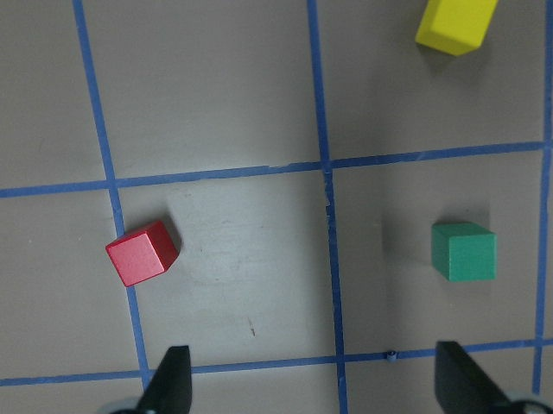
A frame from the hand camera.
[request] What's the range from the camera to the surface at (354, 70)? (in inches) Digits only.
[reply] 16.3
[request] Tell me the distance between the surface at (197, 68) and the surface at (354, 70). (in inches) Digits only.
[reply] 6.3
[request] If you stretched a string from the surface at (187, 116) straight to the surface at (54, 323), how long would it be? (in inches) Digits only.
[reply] 11.9
